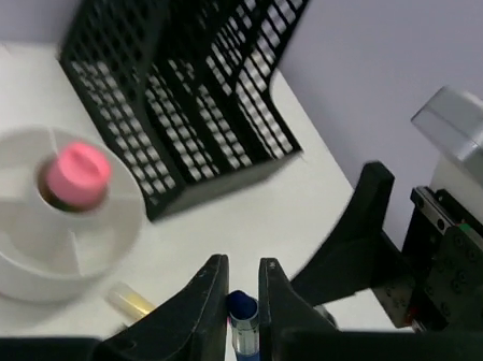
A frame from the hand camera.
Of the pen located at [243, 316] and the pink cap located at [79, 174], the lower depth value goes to the pen.
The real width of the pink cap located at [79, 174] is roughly 0.042 m.
